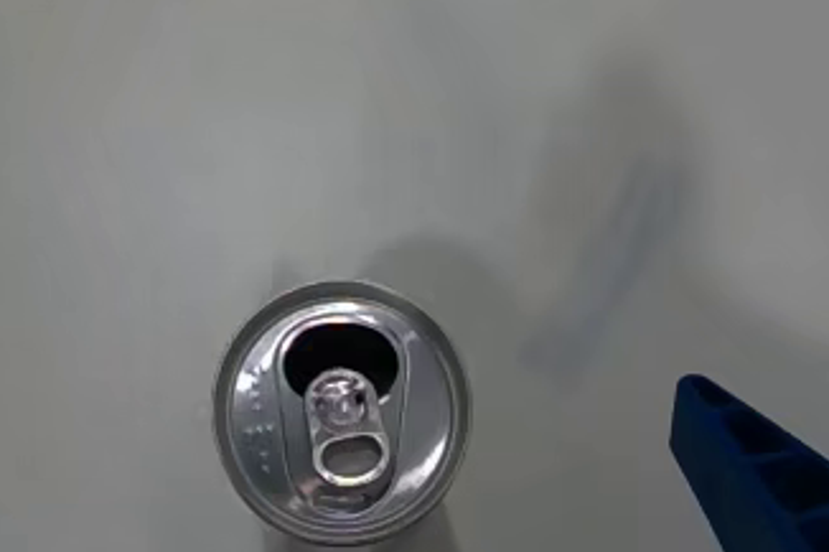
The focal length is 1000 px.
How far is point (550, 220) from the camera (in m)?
0.324
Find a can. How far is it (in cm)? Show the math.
Pixel: (336, 413)
Opposite edges: (342, 283), (342, 548)
Apparent size = 548 − 283 = 265 px
Physical size ≈ 5.2 cm
Distance = focal length × physical size ÷ apparent size = 1000 × 5.2 ÷ 265 = 19.6 cm
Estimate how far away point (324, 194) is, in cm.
33.2
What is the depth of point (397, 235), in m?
0.324
